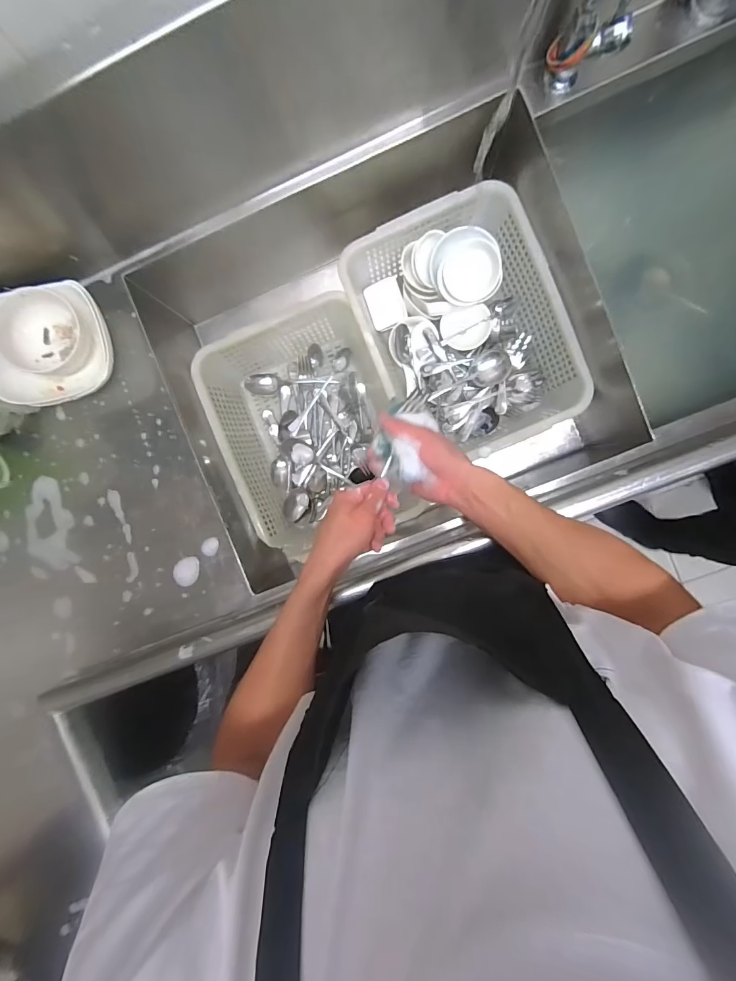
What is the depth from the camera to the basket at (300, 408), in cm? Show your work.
Edge pixels: (213, 342), (304, 556)
Real span parallel to the image plane ≈ 42.0 cm
Apparent span = √((304 - 213)² + (556 - 342)²) = 233 px
Focal length ≈ 400 px
Depth = focal length · real span / apparent span = 400 · 42.0 / 233 = 72.1 cm
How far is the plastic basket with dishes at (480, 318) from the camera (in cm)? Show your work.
Edge pixels: (418, 207), (517, 444)
Real span parallel to the image plane ≈ 43.9 cm
Apparent span = √((517 - 418)² + (444 - 207)²) = 257 px
Depth = focal length · real span / apparent span = 400 · 43.9 / 257 = 68.3 cm
